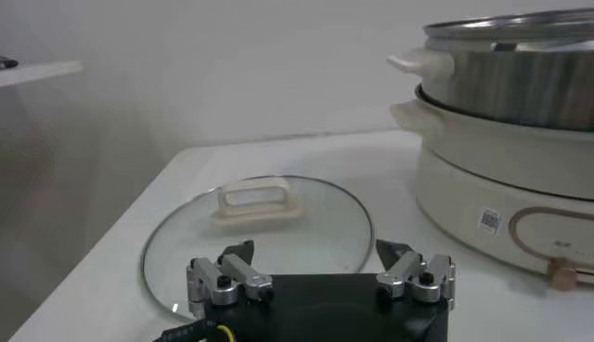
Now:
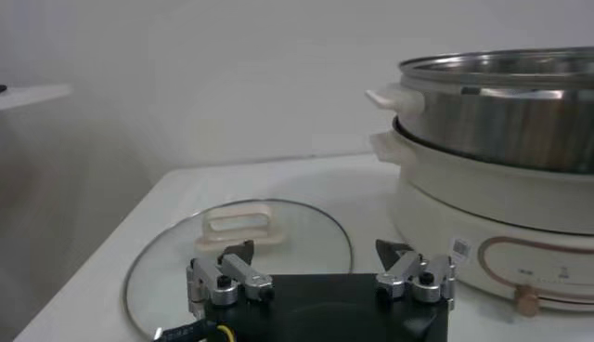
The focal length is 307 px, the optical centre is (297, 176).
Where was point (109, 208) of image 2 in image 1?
[126, 187]
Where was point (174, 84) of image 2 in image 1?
[187, 60]
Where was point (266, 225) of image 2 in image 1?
[283, 198]
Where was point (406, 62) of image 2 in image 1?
[433, 26]
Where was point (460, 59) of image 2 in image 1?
[489, 24]
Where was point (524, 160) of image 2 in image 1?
[567, 121]
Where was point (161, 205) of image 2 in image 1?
[176, 183]
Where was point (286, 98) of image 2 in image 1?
[301, 74]
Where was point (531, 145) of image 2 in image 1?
[576, 104]
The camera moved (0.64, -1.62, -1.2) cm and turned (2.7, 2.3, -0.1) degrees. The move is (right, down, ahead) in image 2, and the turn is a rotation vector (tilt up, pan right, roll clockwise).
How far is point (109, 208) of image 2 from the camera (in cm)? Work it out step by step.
Same point in image 1: (126, 187)
Lens distortion: small
Without the rotation = (126, 187) rotated by (-2.7, -2.3, 0.1) degrees = (109, 202)
Disparity in y = 202 - 208 = -6 px, too small to triangulate
Depth ~ 74.1 cm
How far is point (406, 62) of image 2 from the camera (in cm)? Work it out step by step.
Same point in image 1: (433, 26)
Lens distortion: small
Without the rotation = (433, 26) rotated by (-2.7, -2.3, 0.1) degrees = (416, 46)
Disparity in y = 46 - 62 = -16 px
Pixels from centre = 46 - 176 = -130 px
Depth = (focal length * move down - pixels from centre * move ahead) / disparity = (307 * (-1.62) - (-130) * (-1.2)) / (-16) = (-497.34 - 156) / (-16) = -653.34 / (-16) = 40.8 cm
